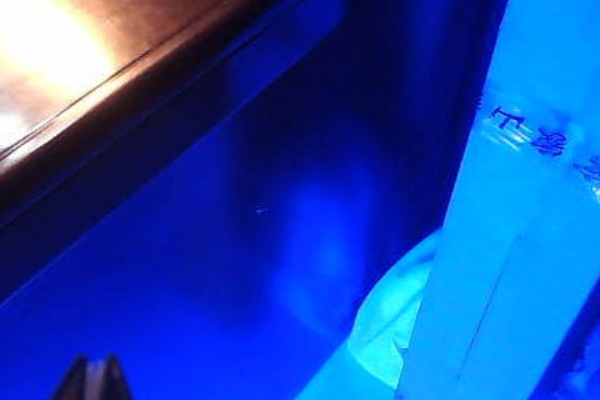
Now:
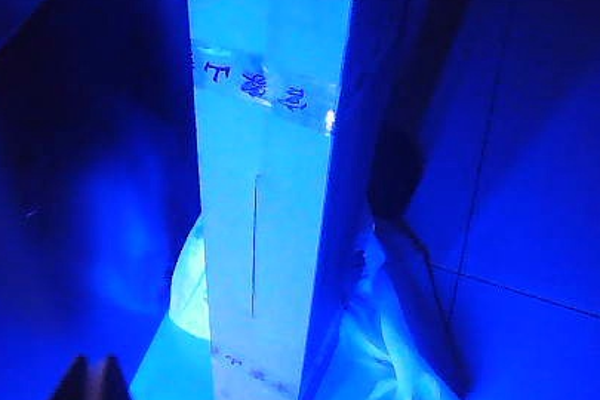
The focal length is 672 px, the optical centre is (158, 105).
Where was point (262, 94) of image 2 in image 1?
[557, 154]
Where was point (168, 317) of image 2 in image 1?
[345, 347]
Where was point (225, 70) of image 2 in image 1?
[518, 120]
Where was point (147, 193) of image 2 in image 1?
[361, 218]
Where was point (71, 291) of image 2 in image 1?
[272, 294]
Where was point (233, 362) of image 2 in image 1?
out of view
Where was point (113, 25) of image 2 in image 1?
[381, 45]
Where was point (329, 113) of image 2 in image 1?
out of view
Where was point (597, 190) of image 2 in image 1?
out of view
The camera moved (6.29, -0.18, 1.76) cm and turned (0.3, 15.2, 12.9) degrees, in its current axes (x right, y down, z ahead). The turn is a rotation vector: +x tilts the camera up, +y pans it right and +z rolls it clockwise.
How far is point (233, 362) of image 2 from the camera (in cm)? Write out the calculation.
Match in image 1: out of view, so can't triangulate
Estimated depth ≈ 79.2 cm
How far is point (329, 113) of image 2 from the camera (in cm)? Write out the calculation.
Match in image 1: out of view, so can't triangulate
Estimated depth ≈ 46.4 cm
